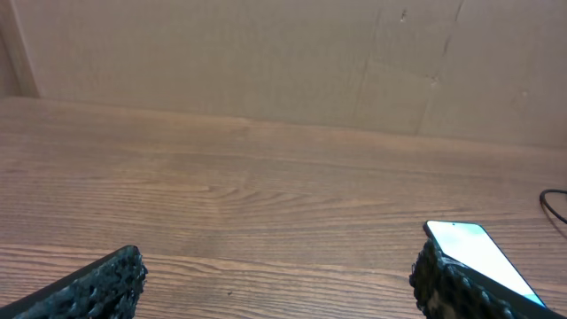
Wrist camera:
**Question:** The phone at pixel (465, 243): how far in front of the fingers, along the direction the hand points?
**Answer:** Approx. 7.6 in.

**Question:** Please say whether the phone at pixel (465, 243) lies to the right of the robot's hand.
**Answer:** Yes

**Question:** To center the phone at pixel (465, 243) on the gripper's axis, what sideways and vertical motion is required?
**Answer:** Right: 8.6 in / down: 6.6 in.

